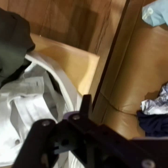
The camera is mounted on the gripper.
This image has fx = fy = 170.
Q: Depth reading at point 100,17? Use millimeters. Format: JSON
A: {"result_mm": 1145}
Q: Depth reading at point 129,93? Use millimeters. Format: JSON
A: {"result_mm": 773}
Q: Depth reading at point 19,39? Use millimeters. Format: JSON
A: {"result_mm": 362}
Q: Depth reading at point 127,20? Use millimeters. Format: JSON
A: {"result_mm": 978}
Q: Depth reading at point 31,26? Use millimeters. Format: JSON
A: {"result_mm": 1068}
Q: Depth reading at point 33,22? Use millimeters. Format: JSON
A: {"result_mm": 1066}
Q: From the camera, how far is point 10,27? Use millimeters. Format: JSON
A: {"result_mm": 372}
